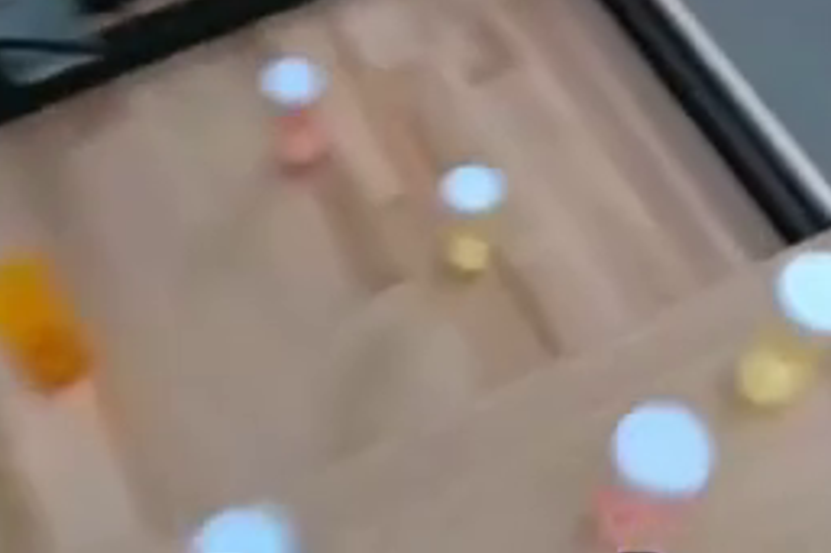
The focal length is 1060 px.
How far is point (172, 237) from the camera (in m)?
0.574
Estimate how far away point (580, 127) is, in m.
0.588
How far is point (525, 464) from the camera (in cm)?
35.3
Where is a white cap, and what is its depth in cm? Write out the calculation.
Pixel: (664, 438)
Opposite edges: (612, 449), (712, 449)
Apparent size = 712 − 612 = 100 px
Real size ≈ 2.7 cm
Depth = focal length × real size ÷ apparent size = 1060 × 2.7 ÷ 100 = 28.6 cm
